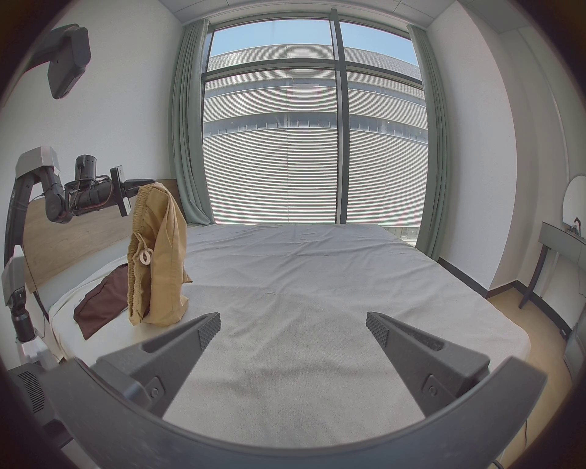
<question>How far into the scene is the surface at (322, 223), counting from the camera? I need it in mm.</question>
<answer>Roughly 1625 mm.</answer>
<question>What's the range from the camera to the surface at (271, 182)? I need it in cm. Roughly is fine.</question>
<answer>148 cm or so.</answer>
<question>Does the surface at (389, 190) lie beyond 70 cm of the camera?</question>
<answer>Yep</answer>
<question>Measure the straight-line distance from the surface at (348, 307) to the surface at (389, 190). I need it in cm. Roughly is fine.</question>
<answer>It's about 139 cm.</answer>
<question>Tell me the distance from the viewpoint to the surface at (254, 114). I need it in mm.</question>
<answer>Maybe 1280 mm.</answer>
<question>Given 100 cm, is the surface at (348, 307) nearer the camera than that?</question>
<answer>Yep</answer>
